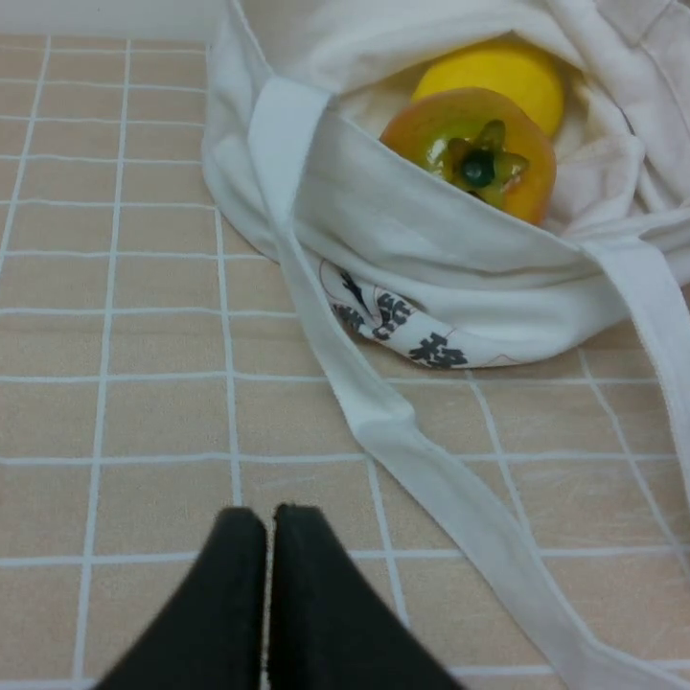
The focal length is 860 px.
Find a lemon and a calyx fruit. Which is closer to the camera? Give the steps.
Lemon: pixel (494, 71), depth: about 40.1 cm
Calyx fruit: pixel (470, 154), depth: about 33.2 cm
Comparison: 33.2 < 40.1
Closer: calyx fruit
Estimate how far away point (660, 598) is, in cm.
27.6
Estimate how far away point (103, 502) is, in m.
0.29
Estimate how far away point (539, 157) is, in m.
0.34
